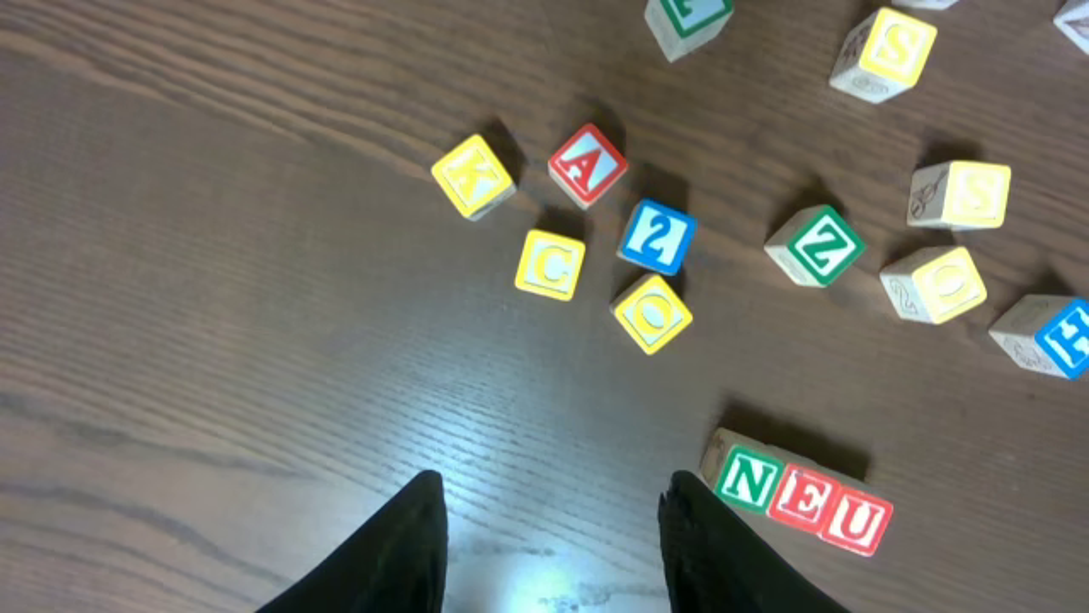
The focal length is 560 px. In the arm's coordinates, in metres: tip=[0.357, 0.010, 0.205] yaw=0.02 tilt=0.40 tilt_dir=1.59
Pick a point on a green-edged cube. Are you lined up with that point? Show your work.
Green-edged cube: pixel (751, 477)
Where the gripper would land: (544, 347)
Offset right in the image: about 0.107 m
Offset up in the image: about -0.061 m
Image right, in the arm's axes = (cos(yaw), sin(yaw)) = (cos(0.02), sin(0.02)) = (1.000, 0.020)
Image up, in the arm's axes = (-sin(yaw), cos(yaw)) = (-0.020, 1.000)
Move = offset right * image right + offset up * image up = 0.107 * (1.000, 0.020) + (-0.061) * (-0.020, 1.000) = (0.108, -0.059) m
New position = tip + move = (0.357, 0.010) + (0.108, -0.059) = (0.465, -0.049) m
Length of the move = sqrt(0.108^2 + (-0.059)^2) = 0.123 m
Lined up (within 0.02 m)? 0.123 >= 0.02, so no
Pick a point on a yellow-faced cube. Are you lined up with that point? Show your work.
Yellow-faced cube: pixel (652, 314)
Where the gripper would land: (544, 347)
Offset right in the image: about 0.053 m
Offset up in the image: about 0.022 m
Image right, in the arm's axes = (cos(yaw), sin(yaw)) = (cos(0.02), sin(0.02)) = (1.000, 0.020)
Image up, in the arm's axes = (-sin(yaw), cos(yaw)) = (-0.020, 1.000)
Move = offset right * image right + offset up * image up = 0.053 * (1.000, 0.020) + 0.022 * (-0.020, 1.000) = (0.053, 0.023) m
New position = tip + move = (0.357, 0.010) + (0.053, 0.023) = (0.410, 0.033) m
Length of the move = sqrt(0.053^2 + 0.023^2) = 0.058 m
Lined up (within 0.02 m)? 0.058 >= 0.02, so no
